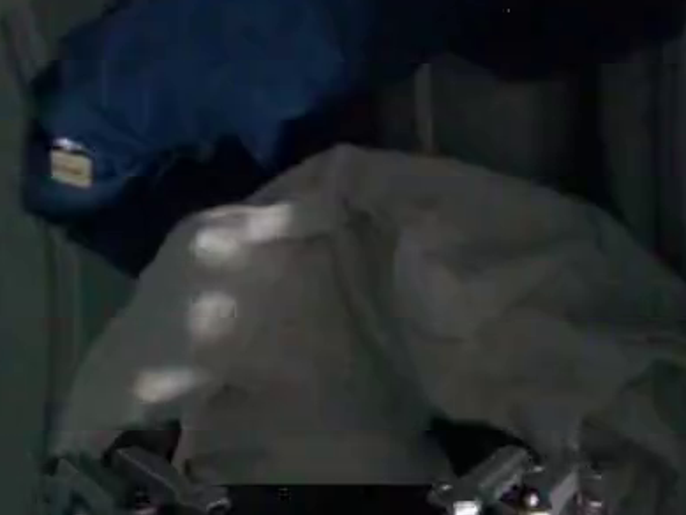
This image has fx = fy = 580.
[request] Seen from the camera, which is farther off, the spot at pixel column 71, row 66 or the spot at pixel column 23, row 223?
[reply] the spot at pixel column 23, row 223
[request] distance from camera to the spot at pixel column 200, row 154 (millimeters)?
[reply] roughly 246mm
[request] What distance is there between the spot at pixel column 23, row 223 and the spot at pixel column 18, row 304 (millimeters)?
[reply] roughly 52mm
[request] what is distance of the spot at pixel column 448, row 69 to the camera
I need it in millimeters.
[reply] roughly 265mm
